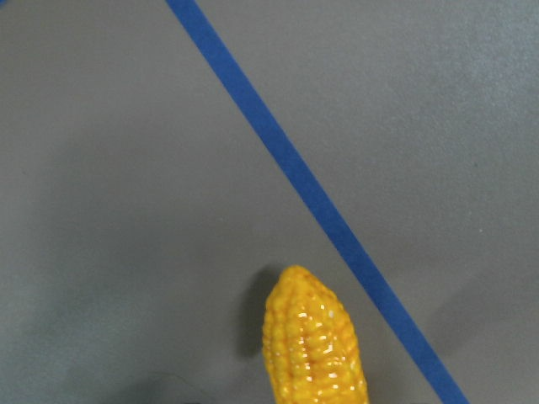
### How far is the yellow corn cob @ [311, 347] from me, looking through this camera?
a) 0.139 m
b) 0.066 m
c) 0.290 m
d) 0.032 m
a

